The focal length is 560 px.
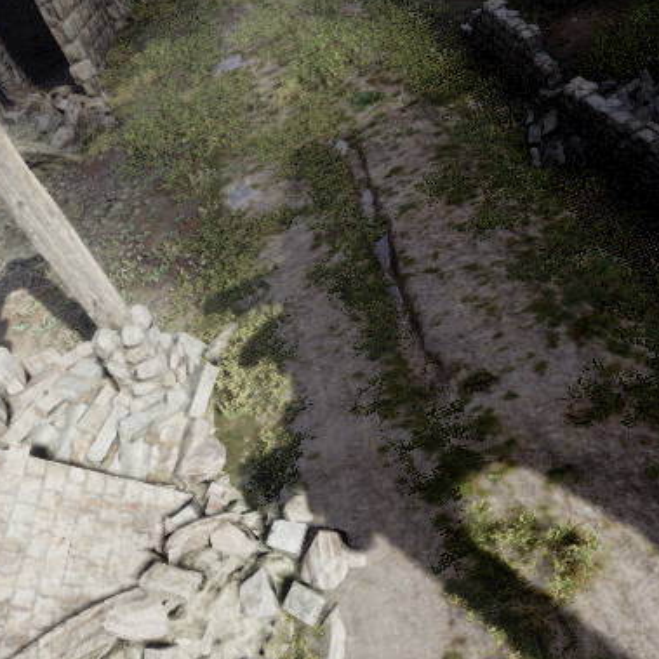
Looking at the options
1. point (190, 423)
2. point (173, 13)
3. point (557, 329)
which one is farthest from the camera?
point (173, 13)

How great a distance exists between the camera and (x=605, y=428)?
4.60 meters

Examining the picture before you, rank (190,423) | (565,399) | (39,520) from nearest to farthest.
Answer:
(39,520) < (565,399) < (190,423)

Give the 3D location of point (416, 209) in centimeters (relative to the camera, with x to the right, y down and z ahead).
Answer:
(113, -150, 767)

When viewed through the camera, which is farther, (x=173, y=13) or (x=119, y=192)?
(x=173, y=13)

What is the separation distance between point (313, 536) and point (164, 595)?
4.42 feet

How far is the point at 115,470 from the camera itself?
5.62m

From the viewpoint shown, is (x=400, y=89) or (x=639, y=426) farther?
(x=400, y=89)

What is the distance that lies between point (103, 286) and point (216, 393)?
5.67 feet

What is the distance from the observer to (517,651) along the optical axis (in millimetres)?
3596

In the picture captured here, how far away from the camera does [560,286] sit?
5904mm

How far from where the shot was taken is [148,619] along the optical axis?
14.0 feet

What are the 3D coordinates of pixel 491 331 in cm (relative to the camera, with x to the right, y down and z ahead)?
(164, 6, 577)

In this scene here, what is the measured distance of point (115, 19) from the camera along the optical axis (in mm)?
19093

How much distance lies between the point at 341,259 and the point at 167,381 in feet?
9.08

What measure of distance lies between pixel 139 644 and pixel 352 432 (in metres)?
2.65

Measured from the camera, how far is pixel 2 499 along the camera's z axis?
4.32m

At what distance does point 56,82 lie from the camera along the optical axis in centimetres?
1790

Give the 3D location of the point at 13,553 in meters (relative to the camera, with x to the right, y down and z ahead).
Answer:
(-2.55, 1.82, 4.19)

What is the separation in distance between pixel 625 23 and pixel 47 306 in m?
9.82

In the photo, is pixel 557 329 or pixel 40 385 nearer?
pixel 557 329

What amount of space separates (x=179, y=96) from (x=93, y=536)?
1113 cm

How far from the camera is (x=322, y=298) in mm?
6982
